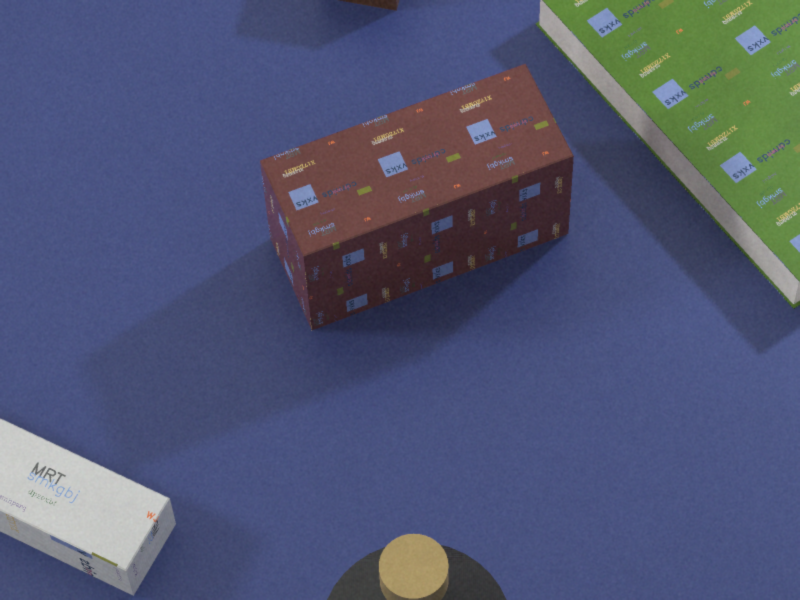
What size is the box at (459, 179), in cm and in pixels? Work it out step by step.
True size ≈ 18.3 cm
Endpoints: (275, 249), (565, 140)
Size in the image = √((565 − 275)² + (249 − 140)²) = 310 px
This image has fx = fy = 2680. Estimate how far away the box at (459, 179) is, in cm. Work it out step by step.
Depth = focal length × true size / size in the image = 2680 × 18.3 / 310 = 158.2 cm
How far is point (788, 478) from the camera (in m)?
1.506
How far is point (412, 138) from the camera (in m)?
1.509
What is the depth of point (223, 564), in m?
1.489
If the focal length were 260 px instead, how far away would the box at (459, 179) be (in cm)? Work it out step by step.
Depth = focal length × true size / size in the image = 260 × 18.3 / 310 = 15.3 cm
